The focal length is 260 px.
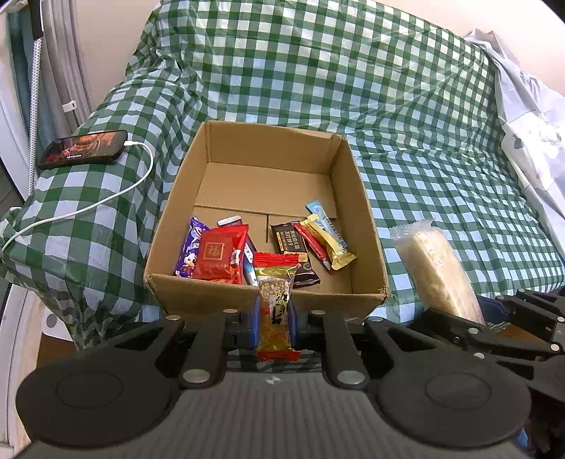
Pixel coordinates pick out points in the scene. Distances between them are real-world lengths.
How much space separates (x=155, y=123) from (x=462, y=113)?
1.003 m

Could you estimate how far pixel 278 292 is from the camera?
0.482ft

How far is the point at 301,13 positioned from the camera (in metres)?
0.534

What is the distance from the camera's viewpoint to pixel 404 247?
0.181 meters

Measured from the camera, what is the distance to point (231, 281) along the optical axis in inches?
13.91

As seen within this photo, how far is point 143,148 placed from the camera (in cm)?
40.1

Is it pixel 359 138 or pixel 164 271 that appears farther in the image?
pixel 359 138

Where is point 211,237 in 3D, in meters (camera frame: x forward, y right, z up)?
(0.386, -0.095, -0.002)

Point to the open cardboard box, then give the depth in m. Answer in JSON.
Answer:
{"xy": [363, 226], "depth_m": 0.368}

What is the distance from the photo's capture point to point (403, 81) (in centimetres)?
65.9

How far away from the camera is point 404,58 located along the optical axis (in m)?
0.614

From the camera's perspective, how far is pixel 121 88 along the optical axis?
19.01 inches

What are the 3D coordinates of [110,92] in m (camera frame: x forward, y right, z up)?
(0.483, -0.407, 0.355)

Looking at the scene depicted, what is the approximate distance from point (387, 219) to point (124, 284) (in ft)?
1.665

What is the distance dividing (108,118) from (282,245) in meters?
0.405

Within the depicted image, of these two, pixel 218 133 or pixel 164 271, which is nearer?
pixel 164 271

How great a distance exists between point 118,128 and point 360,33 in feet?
2.273

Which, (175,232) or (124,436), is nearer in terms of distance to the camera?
(124,436)

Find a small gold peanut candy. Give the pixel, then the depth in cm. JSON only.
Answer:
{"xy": [274, 307], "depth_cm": 14.3}
